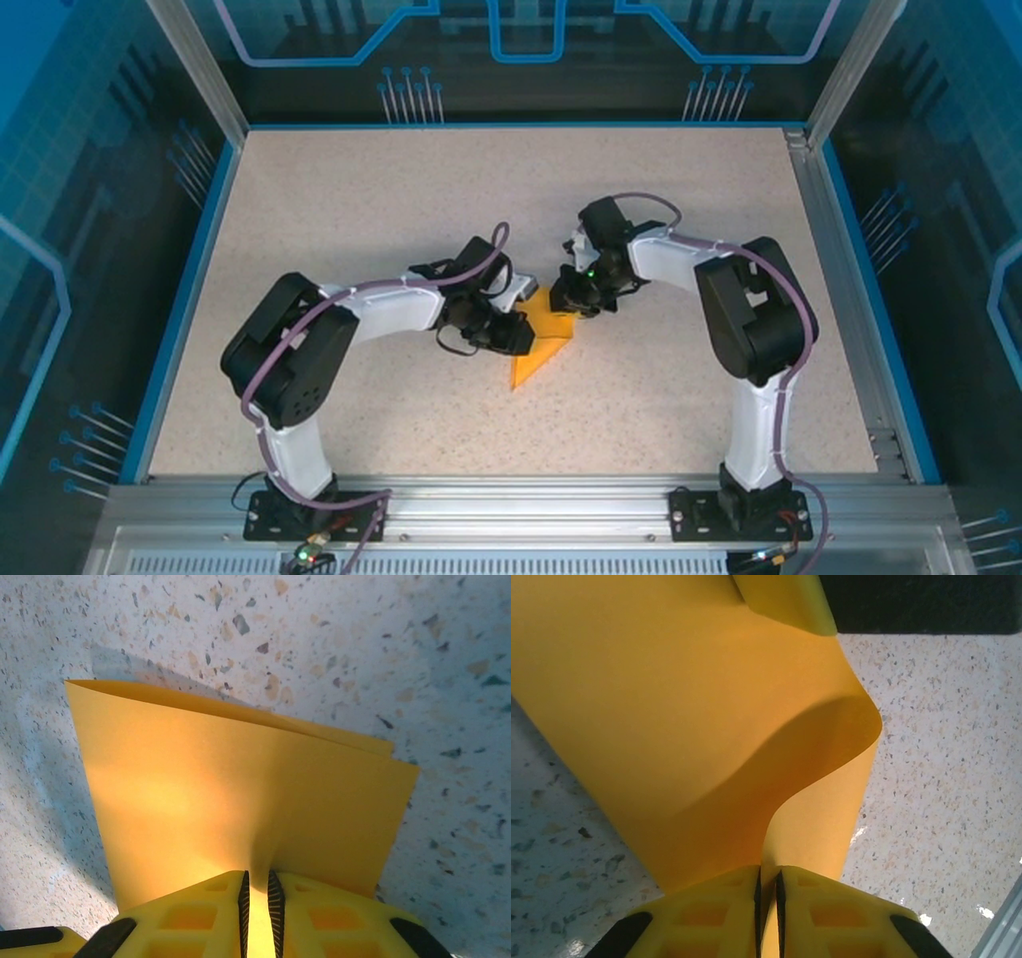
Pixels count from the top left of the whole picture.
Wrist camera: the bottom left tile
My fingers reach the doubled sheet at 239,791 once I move 6 mm to the left, 30 mm up and 4 mm forward.
